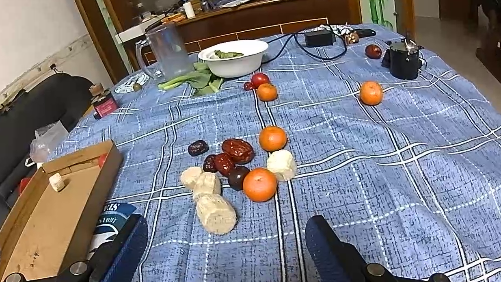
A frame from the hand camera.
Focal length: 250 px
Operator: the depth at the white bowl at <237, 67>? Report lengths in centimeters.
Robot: approx. 47.6 cm
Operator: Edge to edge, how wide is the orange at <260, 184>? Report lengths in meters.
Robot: approx. 0.034 m
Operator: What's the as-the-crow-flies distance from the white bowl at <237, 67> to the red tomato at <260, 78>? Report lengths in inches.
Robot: approx. 2.7 in
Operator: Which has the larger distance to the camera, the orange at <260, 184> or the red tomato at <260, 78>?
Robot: the red tomato
